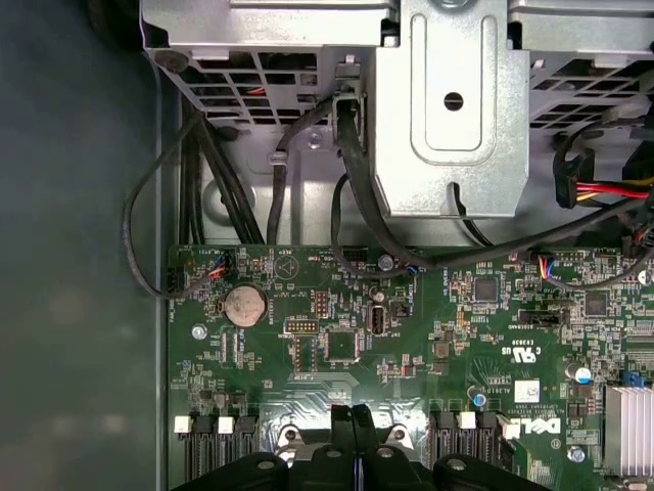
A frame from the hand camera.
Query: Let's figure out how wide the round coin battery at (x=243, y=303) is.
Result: 2.2 cm
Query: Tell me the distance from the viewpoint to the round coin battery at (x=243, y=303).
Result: 19.9 cm
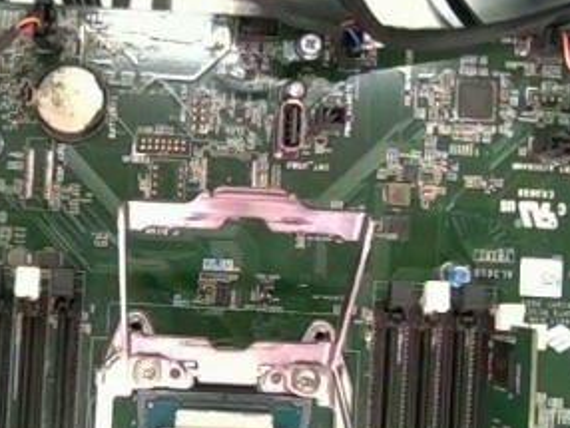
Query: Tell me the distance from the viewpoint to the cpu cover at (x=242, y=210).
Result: 23.6 cm
